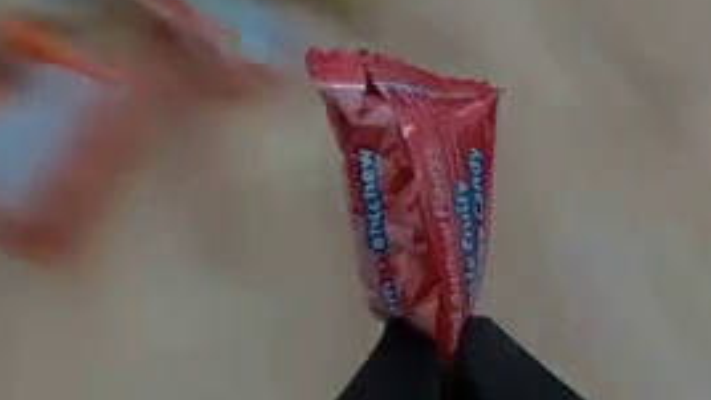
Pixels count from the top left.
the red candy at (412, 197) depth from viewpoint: 10.2 cm
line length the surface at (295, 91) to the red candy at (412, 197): 21.1 cm
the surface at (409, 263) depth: 10.1 cm
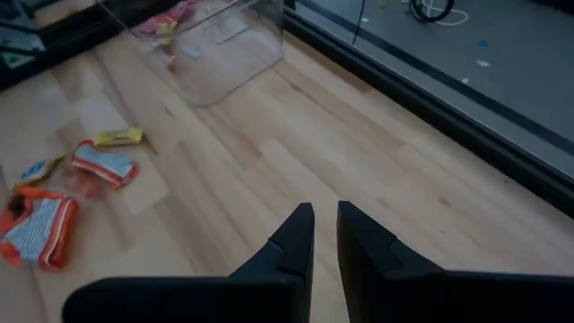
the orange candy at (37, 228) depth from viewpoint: 25.8 cm
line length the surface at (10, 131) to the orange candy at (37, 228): 18.6 cm
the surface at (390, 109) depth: 32.8 cm
